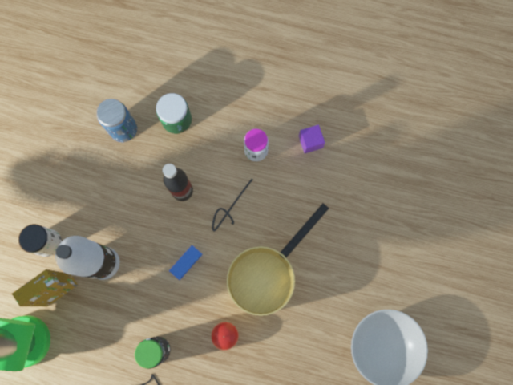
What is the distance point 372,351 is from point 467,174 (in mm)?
554

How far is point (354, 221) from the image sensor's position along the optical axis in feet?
4.838

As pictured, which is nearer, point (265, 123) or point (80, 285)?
point (80, 285)

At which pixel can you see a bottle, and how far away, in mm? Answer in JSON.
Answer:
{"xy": [177, 183], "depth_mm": 1327}

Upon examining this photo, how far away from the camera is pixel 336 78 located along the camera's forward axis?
5.122 feet

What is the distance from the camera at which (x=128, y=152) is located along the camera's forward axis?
1.515m

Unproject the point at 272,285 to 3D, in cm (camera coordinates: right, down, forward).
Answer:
(4.2, 24.6, 143.5)

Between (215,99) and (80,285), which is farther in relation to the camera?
(215,99)

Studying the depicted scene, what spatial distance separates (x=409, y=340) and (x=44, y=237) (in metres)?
0.966

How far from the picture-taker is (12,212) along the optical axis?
148.0 cm

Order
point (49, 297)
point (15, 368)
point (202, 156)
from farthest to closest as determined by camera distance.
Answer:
1. point (202, 156)
2. point (49, 297)
3. point (15, 368)

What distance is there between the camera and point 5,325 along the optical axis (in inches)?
49.96

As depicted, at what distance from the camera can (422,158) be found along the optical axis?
151.2 centimetres

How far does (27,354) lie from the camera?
131.9cm

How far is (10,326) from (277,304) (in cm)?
65.3

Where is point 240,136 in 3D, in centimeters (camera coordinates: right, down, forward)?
(-4.4, -15.7, 152.5)

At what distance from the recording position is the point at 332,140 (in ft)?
4.994

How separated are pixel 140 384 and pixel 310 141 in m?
0.775
